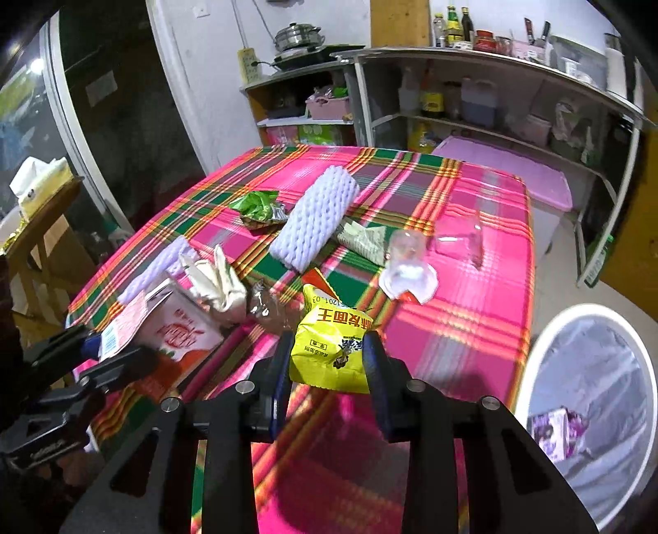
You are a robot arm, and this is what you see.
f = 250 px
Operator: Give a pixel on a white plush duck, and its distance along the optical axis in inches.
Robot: white plush duck not found
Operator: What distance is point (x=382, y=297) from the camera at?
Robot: 7.5 inches
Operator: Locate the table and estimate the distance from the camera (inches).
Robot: (x=472, y=328), 6.1 inches
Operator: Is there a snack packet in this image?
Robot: yes
